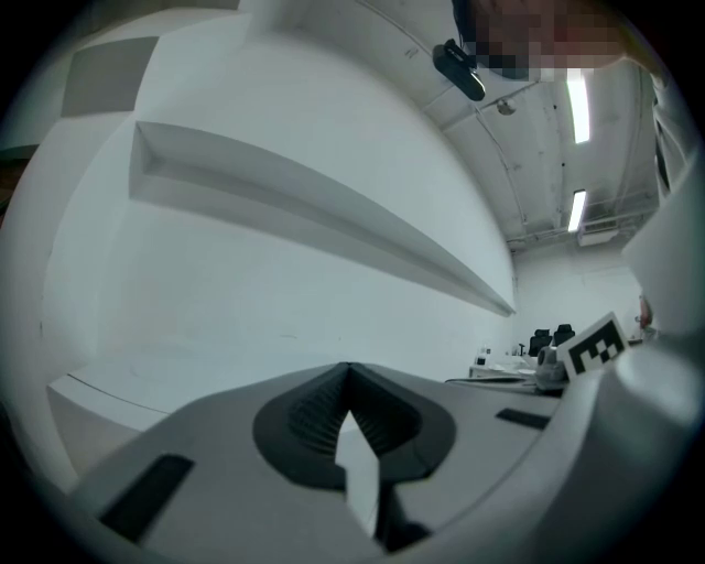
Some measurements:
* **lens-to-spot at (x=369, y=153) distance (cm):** 50.8
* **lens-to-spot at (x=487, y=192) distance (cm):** 189.1
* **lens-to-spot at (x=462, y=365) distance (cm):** 110.3
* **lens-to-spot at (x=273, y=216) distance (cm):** 46.3
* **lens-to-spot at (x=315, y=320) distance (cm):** 50.7
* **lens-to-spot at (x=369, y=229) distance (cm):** 66.1
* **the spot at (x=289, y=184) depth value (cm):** 44.0
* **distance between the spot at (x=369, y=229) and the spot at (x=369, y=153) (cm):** 29.1
